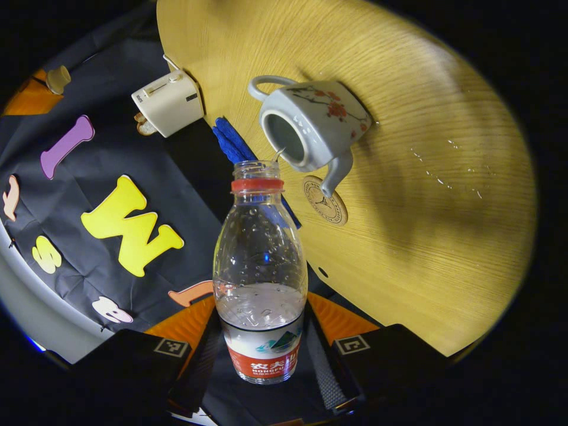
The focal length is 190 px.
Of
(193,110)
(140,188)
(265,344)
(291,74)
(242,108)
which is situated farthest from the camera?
(140,188)

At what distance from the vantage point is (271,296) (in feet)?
0.29

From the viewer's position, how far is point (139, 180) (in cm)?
48.3

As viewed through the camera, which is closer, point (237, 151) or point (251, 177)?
point (251, 177)

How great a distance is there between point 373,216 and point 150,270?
2.422 feet

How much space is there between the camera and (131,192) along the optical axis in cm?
47.7

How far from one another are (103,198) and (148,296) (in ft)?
1.63

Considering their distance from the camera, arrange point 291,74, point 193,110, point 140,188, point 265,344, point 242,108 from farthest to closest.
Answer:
point 140,188
point 193,110
point 242,108
point 291,74
point 265,344

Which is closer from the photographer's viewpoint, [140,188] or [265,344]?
[265,344]

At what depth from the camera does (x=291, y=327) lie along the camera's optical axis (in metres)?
0.09

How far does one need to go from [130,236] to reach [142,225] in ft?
0.24

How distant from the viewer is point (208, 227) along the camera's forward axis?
0.60 m

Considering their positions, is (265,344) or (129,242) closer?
(265,344)

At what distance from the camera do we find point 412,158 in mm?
118

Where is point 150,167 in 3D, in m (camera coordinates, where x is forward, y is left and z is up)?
(0.490, 0.430, 0.176)

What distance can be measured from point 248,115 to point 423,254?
14.58 inches

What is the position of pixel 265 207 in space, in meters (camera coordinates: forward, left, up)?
(0.100, 0.010, 0.003)

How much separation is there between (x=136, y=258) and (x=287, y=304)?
2.297 ft

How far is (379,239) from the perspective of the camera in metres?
0.23

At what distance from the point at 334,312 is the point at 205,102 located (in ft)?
1.87

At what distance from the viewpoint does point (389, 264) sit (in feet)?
0.78

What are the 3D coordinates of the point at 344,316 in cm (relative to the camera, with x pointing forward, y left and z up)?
(9.7, -3.9, -7.1)

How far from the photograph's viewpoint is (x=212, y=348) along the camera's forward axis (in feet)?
0.26
